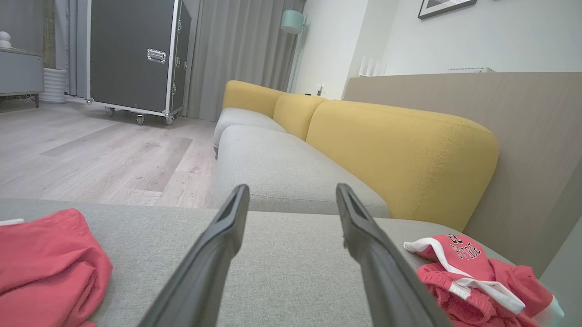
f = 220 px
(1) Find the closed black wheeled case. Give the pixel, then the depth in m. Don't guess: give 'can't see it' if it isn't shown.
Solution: (x=132, y=54), 1.96 m
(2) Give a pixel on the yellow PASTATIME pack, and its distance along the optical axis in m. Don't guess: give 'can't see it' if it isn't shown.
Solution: can't see it
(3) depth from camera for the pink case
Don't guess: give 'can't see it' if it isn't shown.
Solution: can't see it
